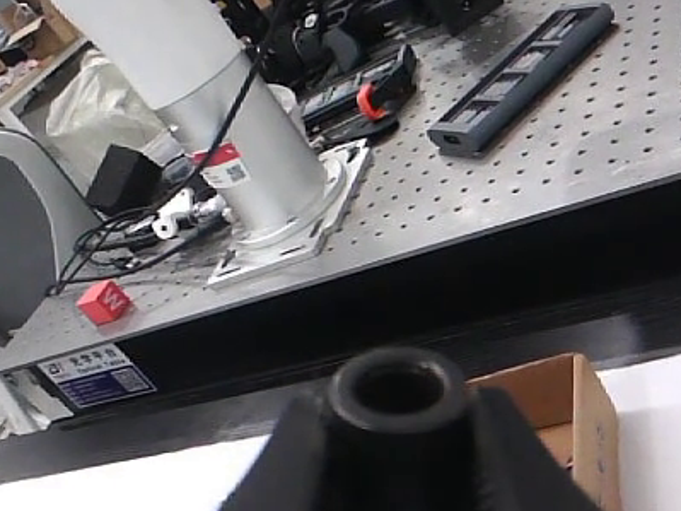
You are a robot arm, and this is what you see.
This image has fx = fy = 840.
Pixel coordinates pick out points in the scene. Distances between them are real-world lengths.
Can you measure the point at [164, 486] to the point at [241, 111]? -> ~31.6 centimetres
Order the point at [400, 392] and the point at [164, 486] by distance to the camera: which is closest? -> The point at [400, 392]
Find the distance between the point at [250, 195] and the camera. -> ~76.0 centimetres
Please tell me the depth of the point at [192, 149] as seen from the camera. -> ~74.1 centimetres
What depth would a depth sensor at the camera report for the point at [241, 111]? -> ~72.2 centimetres
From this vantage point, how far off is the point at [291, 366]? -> ~75.8 centimetres
